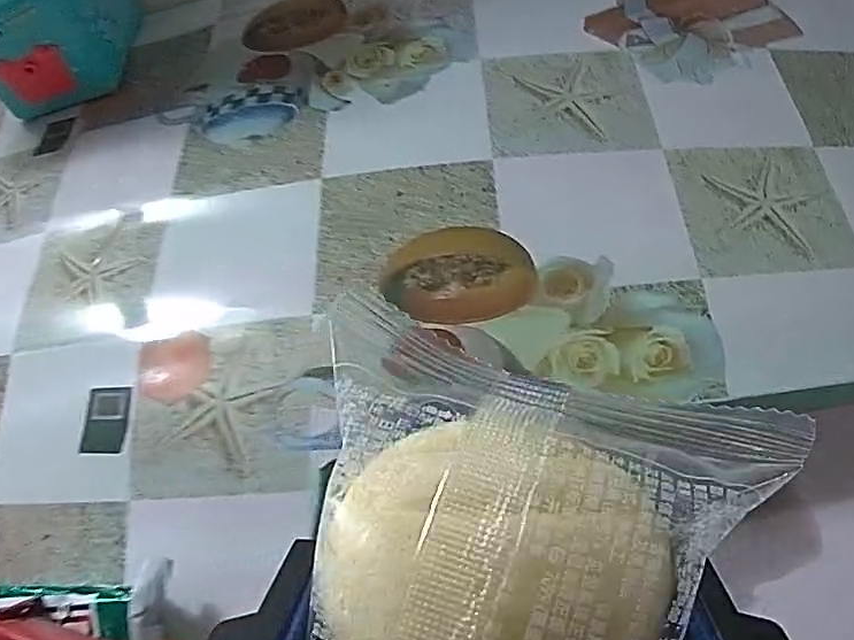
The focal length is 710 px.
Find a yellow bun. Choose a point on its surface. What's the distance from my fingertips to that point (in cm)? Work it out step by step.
Where the fingertips would meet: at (488, 559), depth ≈ 13.1 cm
Yellow bun: at (477, 552), depth ≈ 9.1 cm
Forward = object depth − fingertip depth = 9.1 − 13.1 = -4.0 cm
Right of the fingertips ≈ -0.1 cm
Down from the fingertips ≈ -1.1 cm
Total distance = √(forward² + right² + down²) = √((-4.0)² + (-0.1)² + (-1.1)²) = 4.1 cm
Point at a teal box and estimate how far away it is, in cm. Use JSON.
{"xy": [48, 23], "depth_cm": 24.5}
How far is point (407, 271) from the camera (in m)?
0.24
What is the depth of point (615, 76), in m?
0.28
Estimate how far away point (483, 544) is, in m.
0.09
